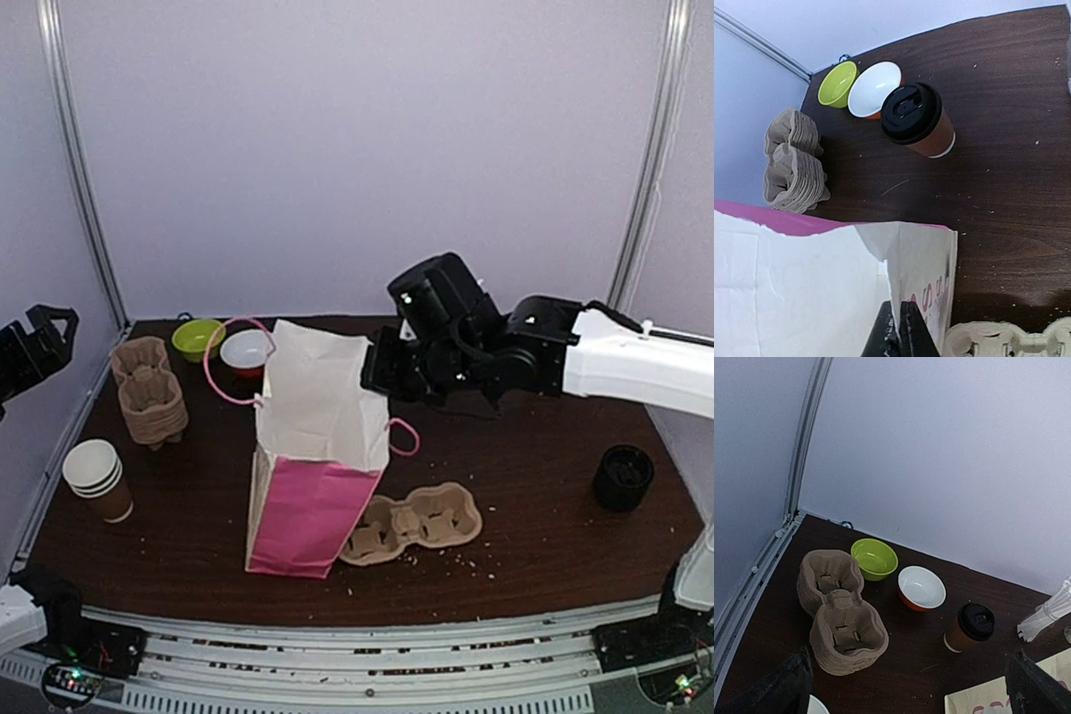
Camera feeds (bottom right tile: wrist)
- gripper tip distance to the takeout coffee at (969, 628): 39.9 cm
